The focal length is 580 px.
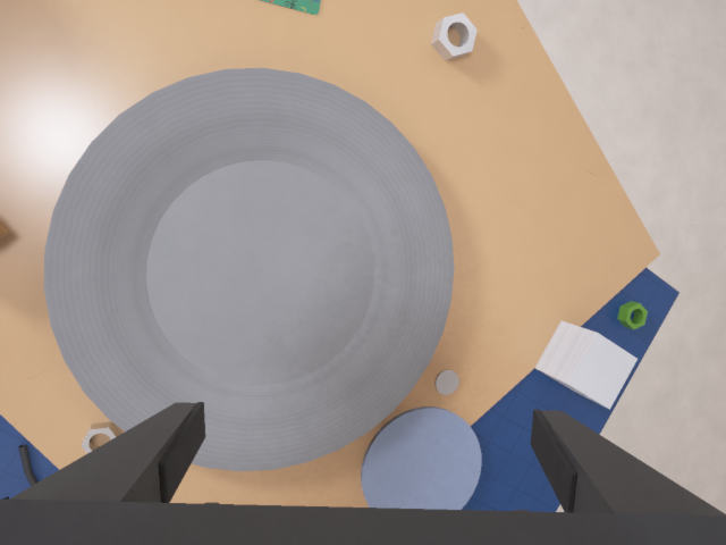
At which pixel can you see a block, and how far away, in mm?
(587,363), 420 mm

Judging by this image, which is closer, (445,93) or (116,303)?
(116,303)

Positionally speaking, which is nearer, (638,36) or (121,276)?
(121,276)

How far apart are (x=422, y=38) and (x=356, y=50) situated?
0.160 ft

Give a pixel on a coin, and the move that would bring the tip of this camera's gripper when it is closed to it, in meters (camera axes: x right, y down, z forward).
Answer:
(446, 382), offset (0.062, 0.051, 0.316)

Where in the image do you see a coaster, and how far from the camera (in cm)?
[422,461], 43.6 cm

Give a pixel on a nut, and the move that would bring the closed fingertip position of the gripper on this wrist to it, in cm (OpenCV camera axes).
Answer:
(98, 429), offset (-16.7, 6.7, 24.1)

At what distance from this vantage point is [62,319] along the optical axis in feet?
1.13

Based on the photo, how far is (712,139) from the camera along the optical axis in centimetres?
134.9

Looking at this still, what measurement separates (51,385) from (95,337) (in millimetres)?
45

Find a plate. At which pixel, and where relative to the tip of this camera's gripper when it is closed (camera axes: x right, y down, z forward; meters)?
(251, 265), offset (-0.075, -0.036, 0.262)

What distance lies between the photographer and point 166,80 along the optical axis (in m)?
0.36

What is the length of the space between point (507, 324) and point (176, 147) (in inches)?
10.67

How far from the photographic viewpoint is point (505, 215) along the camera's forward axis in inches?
17.12

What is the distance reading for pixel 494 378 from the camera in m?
0.45

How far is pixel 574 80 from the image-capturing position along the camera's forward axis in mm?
1227

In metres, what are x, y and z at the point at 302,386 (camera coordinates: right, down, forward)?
(-0.042, 0.079, 0.400)

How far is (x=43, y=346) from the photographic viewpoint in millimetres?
356

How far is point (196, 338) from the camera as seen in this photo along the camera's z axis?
378mm

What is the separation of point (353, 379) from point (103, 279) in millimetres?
175

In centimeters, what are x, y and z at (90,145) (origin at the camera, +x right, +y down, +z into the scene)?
(-15.8, -7.3, 33.5)
